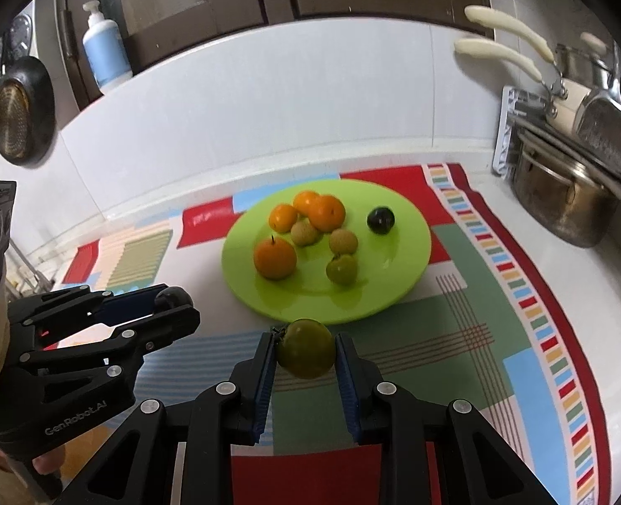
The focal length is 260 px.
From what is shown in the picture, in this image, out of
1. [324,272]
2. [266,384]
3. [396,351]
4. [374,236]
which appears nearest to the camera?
[266,384]

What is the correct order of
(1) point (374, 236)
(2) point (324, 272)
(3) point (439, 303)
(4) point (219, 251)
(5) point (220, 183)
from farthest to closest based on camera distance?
(5) point (220, 183), (4) point (219, 251), (1) point (374, 236), (2) point (324, 272), (3) point (439, 303)

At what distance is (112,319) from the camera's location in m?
0.122

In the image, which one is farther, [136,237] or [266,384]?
[136,237]

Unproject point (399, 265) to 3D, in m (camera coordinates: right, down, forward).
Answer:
(0.081, 0.011, 0.224)

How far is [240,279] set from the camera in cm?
23.8

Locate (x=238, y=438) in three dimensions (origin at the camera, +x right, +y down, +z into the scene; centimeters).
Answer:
(-2.1, 5.4, 5.9)

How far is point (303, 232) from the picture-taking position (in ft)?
0.859

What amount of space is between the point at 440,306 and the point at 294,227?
164mm

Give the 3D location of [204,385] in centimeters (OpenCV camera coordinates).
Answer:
(-8.8, 10.8, 17.8)

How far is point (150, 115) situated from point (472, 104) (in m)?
0.478

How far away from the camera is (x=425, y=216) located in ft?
0.958

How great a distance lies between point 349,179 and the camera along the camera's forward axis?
0.334 meters

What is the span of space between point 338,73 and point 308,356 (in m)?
0.329

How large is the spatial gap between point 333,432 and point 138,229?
0.404 m

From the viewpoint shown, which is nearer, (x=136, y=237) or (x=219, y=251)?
(x=219, y=251)

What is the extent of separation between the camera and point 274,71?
26.6cm

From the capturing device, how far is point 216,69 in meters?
0.252

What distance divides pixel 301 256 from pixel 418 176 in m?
0.217

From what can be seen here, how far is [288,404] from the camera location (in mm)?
162

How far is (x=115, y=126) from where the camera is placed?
268 mm

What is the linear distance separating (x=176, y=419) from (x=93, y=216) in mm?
499

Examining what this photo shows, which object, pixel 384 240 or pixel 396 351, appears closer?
pixel 396 351
